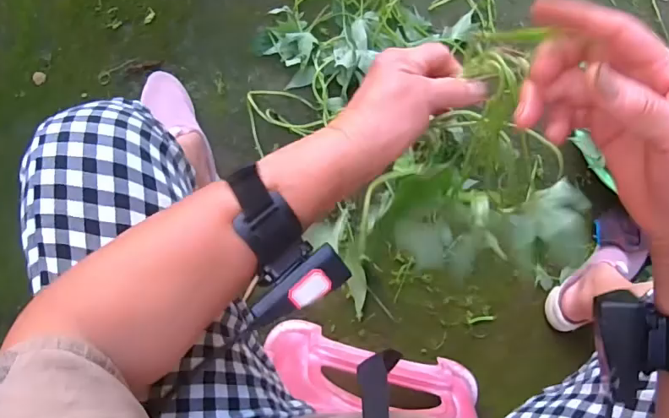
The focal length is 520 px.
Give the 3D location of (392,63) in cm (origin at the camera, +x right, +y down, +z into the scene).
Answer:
(4.1, -10.4, 36.2)

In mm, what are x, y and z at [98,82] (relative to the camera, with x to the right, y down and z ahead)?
(-438, -239, 877)

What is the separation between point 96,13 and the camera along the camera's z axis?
34.79 inches

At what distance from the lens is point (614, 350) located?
27.8 cm

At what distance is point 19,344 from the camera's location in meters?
0.244

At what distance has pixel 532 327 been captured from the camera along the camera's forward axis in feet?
2.652

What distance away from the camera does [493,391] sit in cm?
81.3

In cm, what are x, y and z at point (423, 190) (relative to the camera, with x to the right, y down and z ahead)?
(8.4, -1.8, 49.2)

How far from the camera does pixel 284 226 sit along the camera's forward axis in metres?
0.324

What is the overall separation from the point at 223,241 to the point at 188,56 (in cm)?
66.8

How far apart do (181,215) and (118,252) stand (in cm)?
4.5

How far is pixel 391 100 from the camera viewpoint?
1.121 feet

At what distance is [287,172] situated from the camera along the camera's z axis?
1.071ft

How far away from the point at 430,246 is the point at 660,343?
0.245 meters

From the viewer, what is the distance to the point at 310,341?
2.432ft
